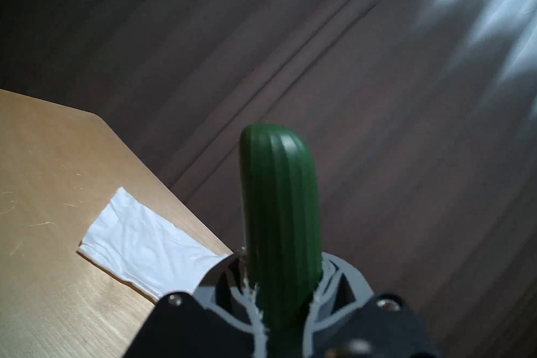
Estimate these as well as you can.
1. Looking at the picture, what's the actual width of the handle? Answer in mm. Tell me briefly.
I'd estimate 27 millimetres.
2. In this picture, how far from the camera is the handle? Answer in mm. Tell me briefly.
Estimated at 89 millimetres.
3. What is the true length of the handle, not its size in pixels? Answer in mm. Tell me briefly.
Somewhere around 71 millimetres.
